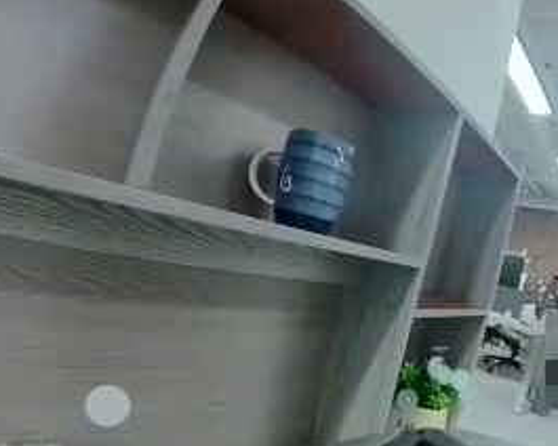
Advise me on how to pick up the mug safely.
Grip it firmly by its handle or around its body, and lift it straight up clear of the shelf.

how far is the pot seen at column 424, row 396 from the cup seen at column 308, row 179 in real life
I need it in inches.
17.2

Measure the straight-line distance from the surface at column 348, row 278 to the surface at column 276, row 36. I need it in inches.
13.4

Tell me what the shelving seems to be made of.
Wood or wood-effect board

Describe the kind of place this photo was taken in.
An office

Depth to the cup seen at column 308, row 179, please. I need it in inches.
12.8

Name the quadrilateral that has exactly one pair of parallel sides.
A trapezoid (trapezium in British English)

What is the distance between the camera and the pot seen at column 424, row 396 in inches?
18.6

